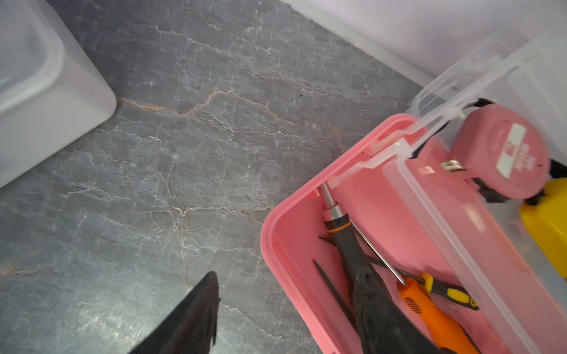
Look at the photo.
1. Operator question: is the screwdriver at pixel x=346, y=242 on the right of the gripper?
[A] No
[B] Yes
B
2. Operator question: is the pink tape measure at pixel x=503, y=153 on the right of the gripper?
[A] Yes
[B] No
A
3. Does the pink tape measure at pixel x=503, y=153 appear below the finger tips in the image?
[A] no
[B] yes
A
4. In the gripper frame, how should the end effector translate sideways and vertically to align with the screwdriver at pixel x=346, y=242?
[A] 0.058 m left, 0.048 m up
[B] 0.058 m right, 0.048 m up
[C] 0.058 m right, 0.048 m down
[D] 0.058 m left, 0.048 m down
C
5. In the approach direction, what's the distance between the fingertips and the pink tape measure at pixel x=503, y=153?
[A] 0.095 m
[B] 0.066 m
B
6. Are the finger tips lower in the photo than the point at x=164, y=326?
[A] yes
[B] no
B
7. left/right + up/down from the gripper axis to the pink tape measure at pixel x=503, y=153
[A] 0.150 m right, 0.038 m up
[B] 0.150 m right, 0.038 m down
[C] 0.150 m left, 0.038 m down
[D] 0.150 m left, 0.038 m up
A
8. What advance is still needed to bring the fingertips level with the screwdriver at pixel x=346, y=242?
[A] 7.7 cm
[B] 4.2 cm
A
